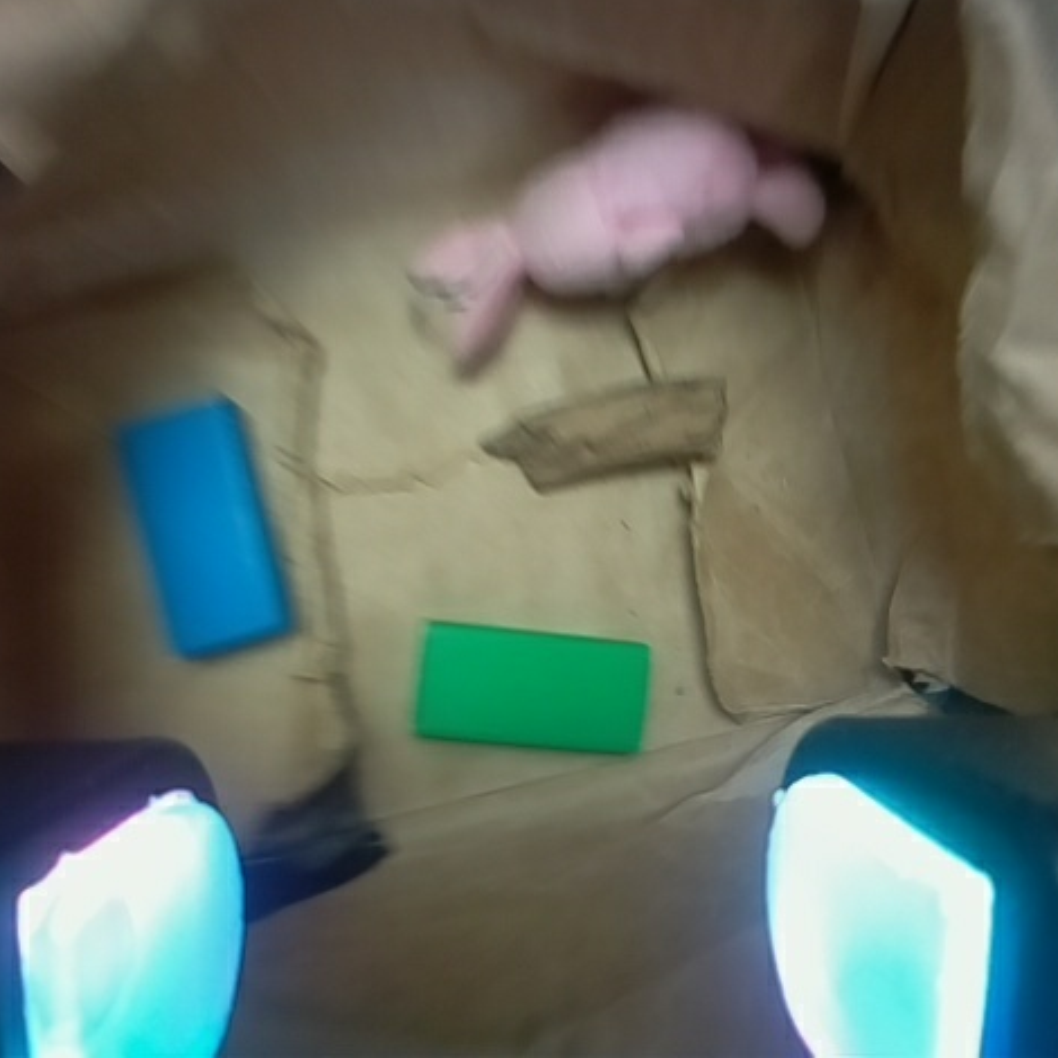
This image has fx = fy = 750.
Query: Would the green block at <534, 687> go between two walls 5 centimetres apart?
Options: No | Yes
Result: Yes
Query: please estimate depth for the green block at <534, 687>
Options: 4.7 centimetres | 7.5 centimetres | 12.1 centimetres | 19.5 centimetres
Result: 19.5 centimetres
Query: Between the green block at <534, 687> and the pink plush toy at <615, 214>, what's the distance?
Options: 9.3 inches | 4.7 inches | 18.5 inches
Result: 4.7 inches
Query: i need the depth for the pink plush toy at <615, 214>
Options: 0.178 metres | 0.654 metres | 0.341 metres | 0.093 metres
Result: 0.178 metres
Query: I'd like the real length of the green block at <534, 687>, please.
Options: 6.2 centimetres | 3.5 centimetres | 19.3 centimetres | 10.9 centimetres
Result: 6.2 centimetres
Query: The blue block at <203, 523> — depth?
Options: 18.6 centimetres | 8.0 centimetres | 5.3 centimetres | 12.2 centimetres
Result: 18.6 centimetres
